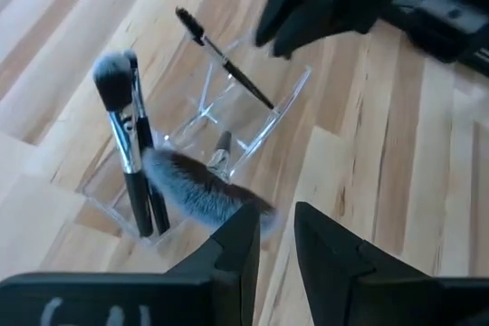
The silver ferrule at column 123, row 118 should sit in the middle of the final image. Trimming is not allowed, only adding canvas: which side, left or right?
Left
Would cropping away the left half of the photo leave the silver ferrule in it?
No
